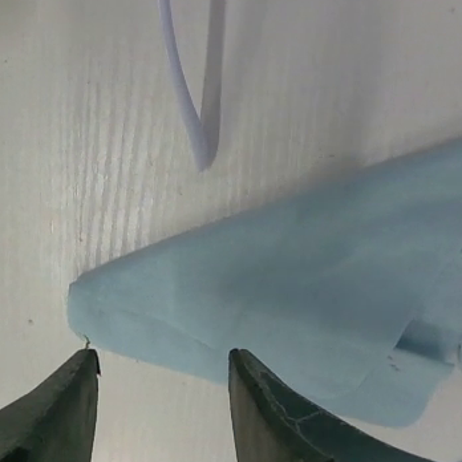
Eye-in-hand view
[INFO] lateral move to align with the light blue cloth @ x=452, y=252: Right: 9.0 centimeters
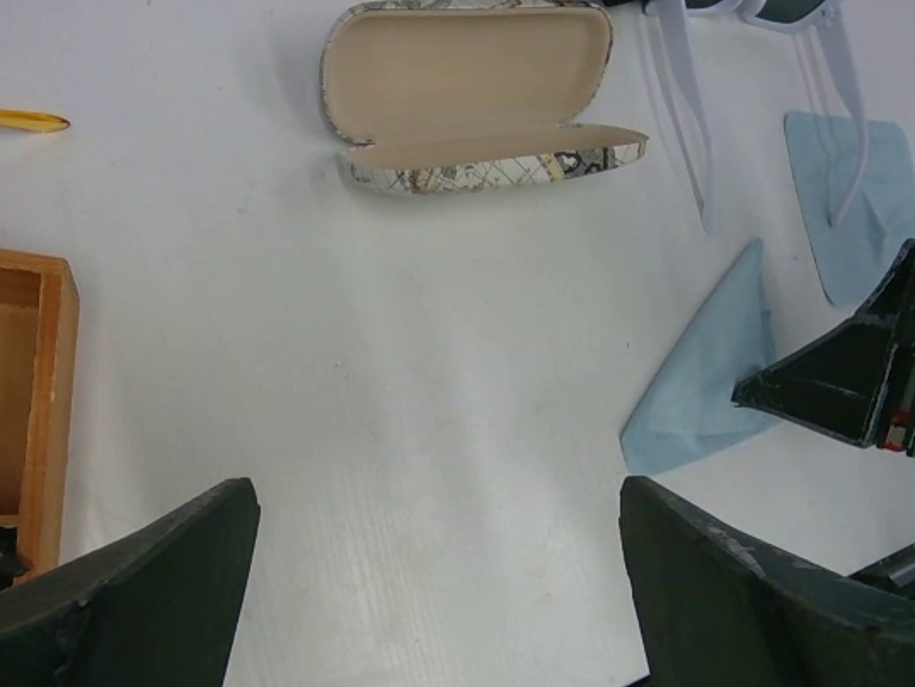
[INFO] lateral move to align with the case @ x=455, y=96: Right: 1.0 centimeters
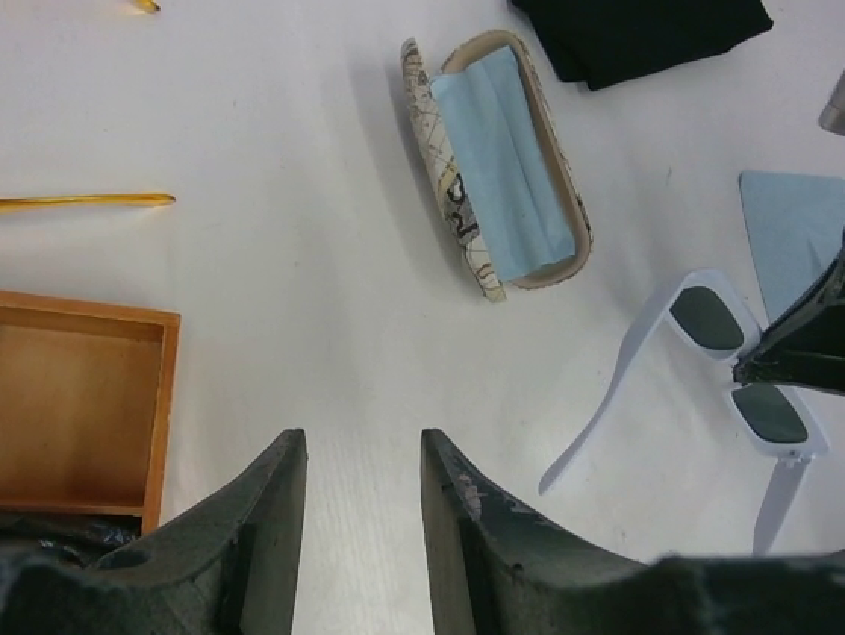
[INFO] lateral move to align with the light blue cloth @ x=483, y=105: Right: 7.6 centimeters
